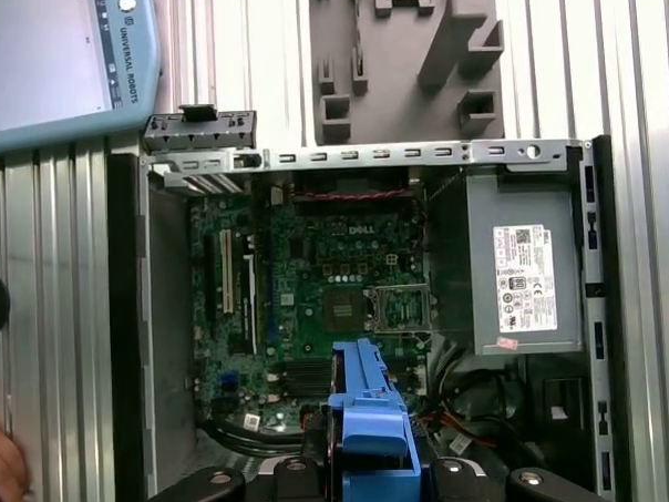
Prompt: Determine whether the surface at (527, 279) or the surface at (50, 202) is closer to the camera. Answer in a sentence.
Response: In this photo, of the surface at (527, 279) and the surface at (50, 202), the one closer to the camera is the surface at (527, 279).

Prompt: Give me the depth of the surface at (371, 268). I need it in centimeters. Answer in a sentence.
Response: Relative to the camera, the surface at (371, 268) sits at a depth of 45.7 cm.

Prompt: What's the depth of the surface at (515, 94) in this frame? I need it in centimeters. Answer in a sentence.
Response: Along the camera's viewing axis, the surface at (515, 94) is 48.5 cm out.

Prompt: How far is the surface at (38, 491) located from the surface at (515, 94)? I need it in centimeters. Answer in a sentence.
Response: The direct distance between the surface at (38, 491) and the surface at (515, 94) works out to 67.6 cm.

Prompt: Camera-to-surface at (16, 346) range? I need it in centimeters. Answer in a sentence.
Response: From the viewpoint of this photo, the surface at (16, 346) is 47.4 cm away.

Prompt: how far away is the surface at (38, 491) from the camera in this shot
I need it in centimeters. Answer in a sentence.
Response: As far as I can tell, the surface at (38, 491) is 46.4 cm from the camera.

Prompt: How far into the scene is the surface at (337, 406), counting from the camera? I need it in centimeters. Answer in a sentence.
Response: The camera sees the surface at (337, 406) at a depth of 14.5 cm.

